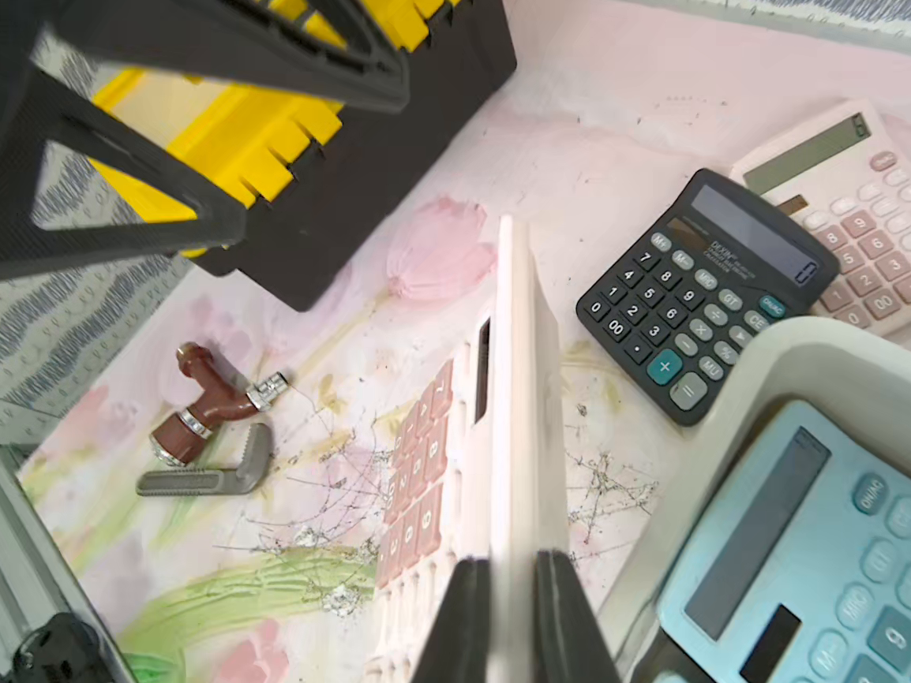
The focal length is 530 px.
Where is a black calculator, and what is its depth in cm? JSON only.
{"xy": [727, 266], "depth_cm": 37.6}
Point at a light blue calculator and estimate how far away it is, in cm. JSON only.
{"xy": [901, 644], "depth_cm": 21.3}
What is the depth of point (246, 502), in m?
0.418
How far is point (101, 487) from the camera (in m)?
0.461
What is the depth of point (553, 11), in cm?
60.0
